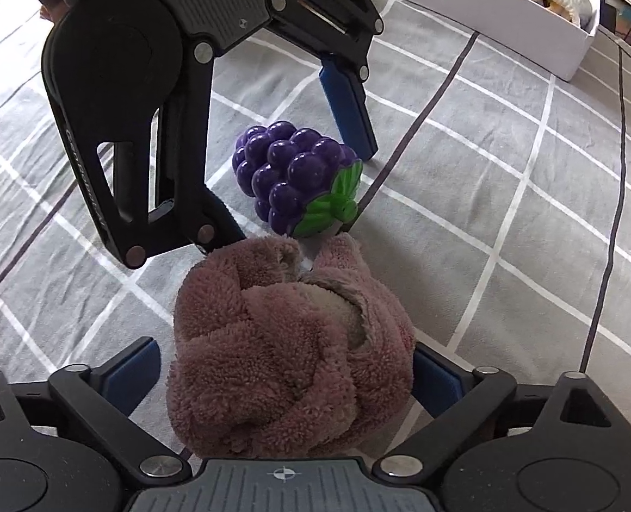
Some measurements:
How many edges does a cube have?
12 edges

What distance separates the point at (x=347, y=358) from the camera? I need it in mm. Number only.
107

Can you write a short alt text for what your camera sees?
Two grippers near a toy bunch of grapes and a fuzzy bundle on a checked cloth.

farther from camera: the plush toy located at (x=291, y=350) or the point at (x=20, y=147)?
point at (x=20, y=147)

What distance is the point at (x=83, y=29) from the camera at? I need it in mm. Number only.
77

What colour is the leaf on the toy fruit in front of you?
Bright green

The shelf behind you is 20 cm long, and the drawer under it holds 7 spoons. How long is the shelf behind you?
20 cm

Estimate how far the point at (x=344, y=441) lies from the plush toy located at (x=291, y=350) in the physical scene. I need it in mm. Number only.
32

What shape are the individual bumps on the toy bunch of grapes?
They are round, like small balls.

